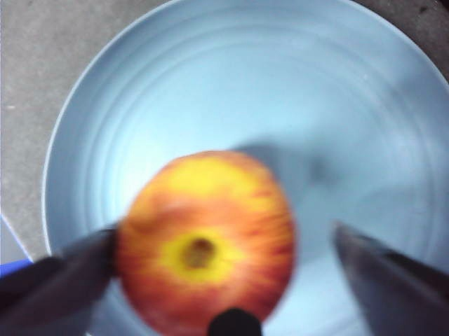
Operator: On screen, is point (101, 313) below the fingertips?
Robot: yes
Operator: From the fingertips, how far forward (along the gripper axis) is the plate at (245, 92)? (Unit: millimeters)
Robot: 50 mm
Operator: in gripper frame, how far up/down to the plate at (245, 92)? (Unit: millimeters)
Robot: 50 mm up
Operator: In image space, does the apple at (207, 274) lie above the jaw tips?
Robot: no
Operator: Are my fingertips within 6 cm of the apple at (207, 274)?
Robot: yes
